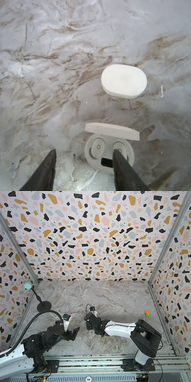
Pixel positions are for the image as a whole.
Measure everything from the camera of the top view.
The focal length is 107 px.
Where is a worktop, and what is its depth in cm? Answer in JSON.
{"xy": [33, 83], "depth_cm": 20.0}
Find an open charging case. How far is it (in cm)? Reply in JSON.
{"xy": [87, 154], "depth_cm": 13.6}
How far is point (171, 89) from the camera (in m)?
0.153
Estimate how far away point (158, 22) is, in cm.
18.3
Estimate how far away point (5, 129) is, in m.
0.186
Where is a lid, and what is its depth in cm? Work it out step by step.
Location: (113, 130)
Opposite edges: (85, 125), (139, 135)
Span in pixels = √((139 - 85)² + (135 - 125)²) = 55 px
Actual span ≈ 5.6 cm
Distance = focal length · actual span / span in pixels = 107 · 5.6 / 55 = 10.9 cm
